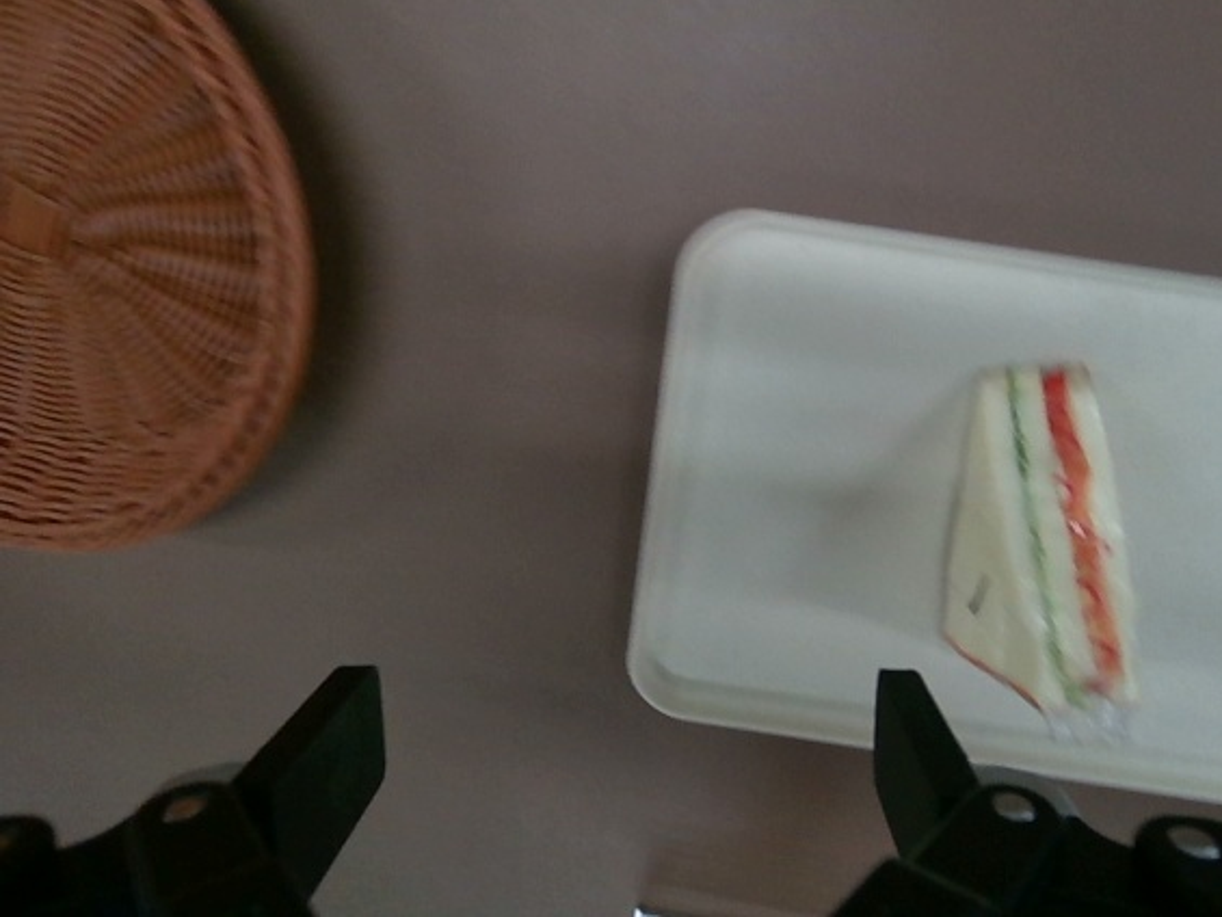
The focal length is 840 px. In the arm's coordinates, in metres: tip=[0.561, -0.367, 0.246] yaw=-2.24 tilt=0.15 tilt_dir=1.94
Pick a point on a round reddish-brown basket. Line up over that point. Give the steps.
Round reddish-brown basket: at (156, 256)
Going straight down, the gripper lands at: (707, 372)
Offset right in the image ≈ -0.251 m
Offset up in the image ≈ 0.056 m
Image right, in the arm's axes = (cos(yaw), sin(yaw)) = (cos(-2.24), sin(-2.24)) = (-0.620, -0.784)
Image up, in the arm's axes = (-sin(yaw), cos(yaw)) = (0.784, -0.620)
Move = offset right · image right + offset up · image up = -0.251 · (-0.620, -0.784) + 0.056 · (0.784, -0.620) = (0.200, 0.162) m
New position = tip + move = (0.561, -0.367) + (0.200, 0.162) = (0.761, -0.205) m
Distance to move = √(0.200² + 0.162²) = 0.257 m
Lined up already (within 0.02 m)? 0.257 ≥ 0.02, so no
